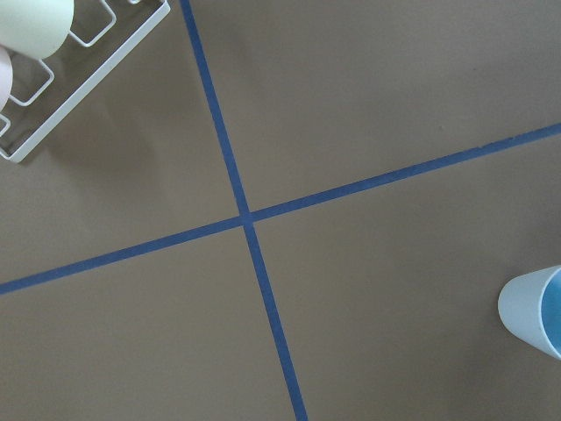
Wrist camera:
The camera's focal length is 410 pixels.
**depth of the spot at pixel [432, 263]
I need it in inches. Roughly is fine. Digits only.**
15

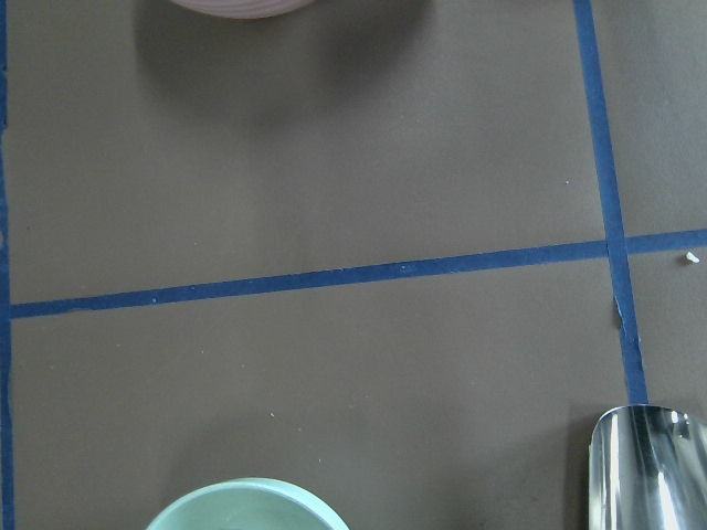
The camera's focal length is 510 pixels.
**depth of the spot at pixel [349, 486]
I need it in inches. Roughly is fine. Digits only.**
12

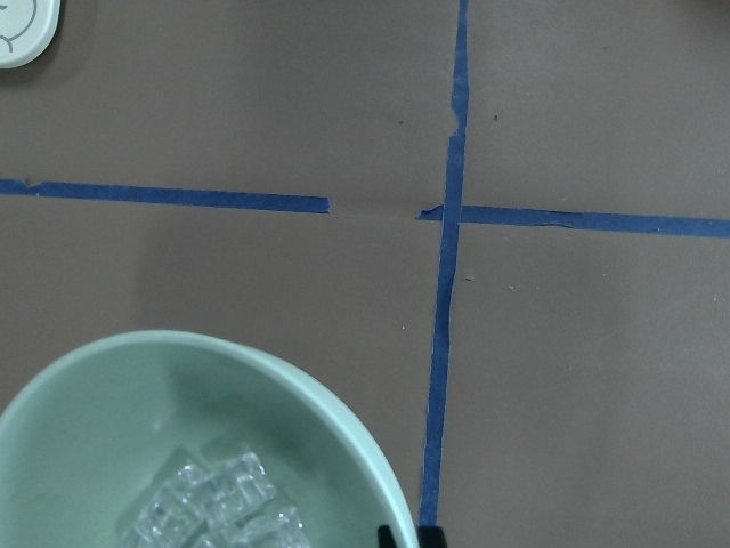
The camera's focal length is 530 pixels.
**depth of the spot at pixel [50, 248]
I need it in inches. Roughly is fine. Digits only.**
13

